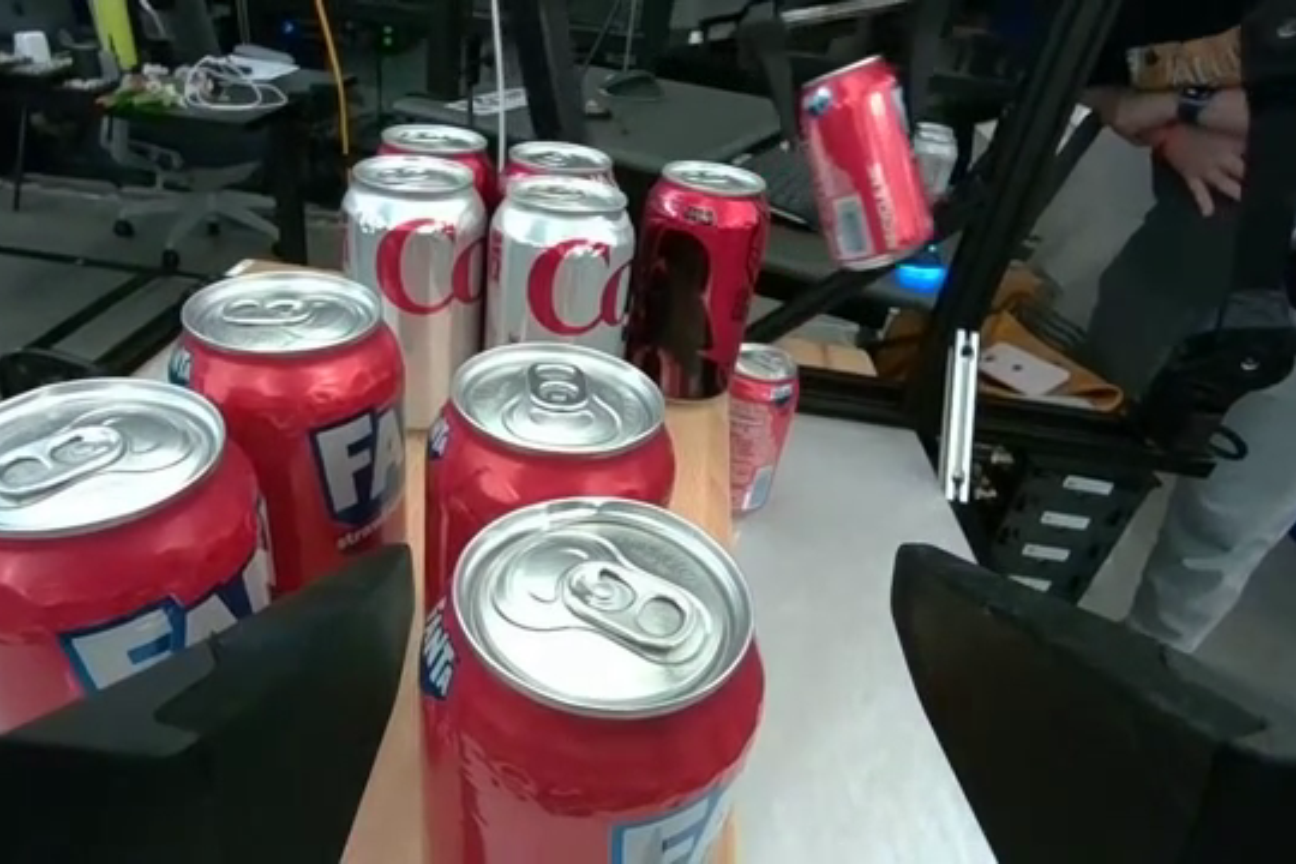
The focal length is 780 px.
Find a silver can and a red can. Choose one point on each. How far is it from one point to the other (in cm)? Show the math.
Silver can: at (560, 236), depth ≈ 32.4 cm
Red can: at (704, 226), depth ≈ 38.5 cm
Difference across the image ≈ 7.3 cm
Depth difference = 38.5 - 32.4 = 6.1 cm
Total distance = √(difference across the image² + depth difference²) = √(7.3² + 6.1²) = 9.5 cm
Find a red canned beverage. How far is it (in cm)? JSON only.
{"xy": [85, 536], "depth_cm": 14.1}
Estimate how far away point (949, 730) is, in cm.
9.1
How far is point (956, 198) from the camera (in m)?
0.675
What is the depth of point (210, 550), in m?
0.156
